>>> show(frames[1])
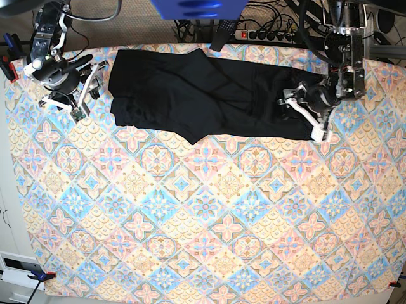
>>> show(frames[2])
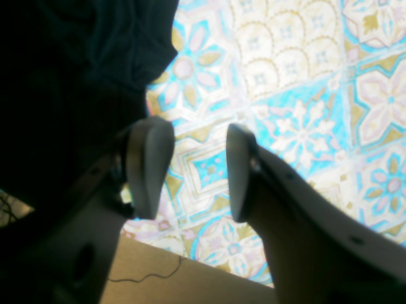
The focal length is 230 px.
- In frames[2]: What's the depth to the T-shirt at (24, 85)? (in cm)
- 16.6 centimetres
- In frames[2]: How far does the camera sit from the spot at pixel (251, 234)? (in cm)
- 23.7 centimetres
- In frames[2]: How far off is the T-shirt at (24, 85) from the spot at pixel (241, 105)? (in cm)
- 17.1 centimetres
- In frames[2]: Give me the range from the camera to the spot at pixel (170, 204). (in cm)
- 21.2 centimetres
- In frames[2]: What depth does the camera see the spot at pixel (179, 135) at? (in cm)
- 19.8 centimetres
